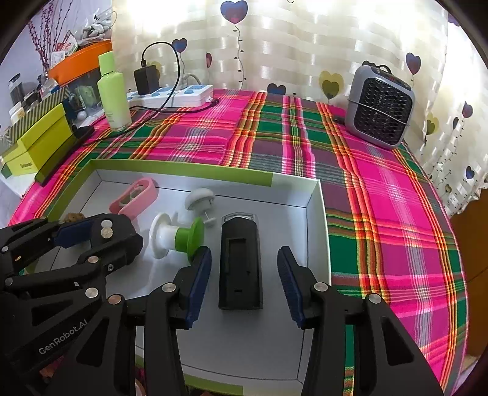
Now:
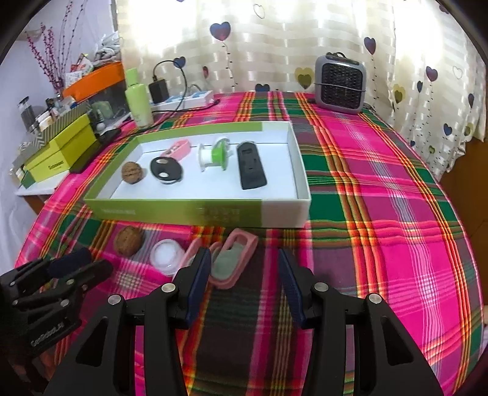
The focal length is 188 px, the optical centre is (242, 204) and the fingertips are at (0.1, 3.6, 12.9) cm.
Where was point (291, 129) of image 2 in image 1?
[318, 188]
